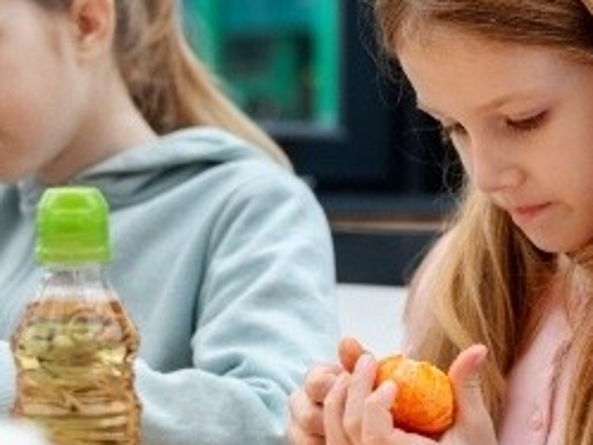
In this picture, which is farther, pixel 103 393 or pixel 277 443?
pixel 277 443

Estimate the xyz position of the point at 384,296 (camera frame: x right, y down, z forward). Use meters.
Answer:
(0.11, 0.10, 2.38)

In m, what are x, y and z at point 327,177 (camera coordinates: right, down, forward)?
(0.04, -0.07, 2.65)

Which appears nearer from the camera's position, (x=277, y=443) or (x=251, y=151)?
(x=277, y=443)

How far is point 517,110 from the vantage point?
4.47ft

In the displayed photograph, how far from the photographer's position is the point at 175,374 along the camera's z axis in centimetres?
149

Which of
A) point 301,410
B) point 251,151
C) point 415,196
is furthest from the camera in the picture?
point 415,196

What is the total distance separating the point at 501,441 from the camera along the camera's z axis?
149 centimetres

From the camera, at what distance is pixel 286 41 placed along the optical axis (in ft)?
9.04

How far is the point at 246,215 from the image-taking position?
180 centimetres

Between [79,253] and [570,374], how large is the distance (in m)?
0.55

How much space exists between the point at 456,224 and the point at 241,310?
0.21 meters

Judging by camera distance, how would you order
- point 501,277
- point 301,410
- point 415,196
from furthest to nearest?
point 415,196 > point 501,277 > point 301,410

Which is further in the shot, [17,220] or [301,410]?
[17,220]

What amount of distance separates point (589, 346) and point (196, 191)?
0.58 metres

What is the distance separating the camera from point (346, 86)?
2.66 m

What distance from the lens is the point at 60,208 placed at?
0.99 metres

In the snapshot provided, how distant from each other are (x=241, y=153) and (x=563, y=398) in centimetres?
57

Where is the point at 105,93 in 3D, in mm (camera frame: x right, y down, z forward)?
(-196, -134, 1935)

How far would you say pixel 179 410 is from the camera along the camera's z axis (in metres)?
1.44

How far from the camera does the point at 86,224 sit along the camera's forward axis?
3.25ft

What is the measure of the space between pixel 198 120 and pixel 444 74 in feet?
2.18

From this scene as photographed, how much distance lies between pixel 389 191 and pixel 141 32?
732mm
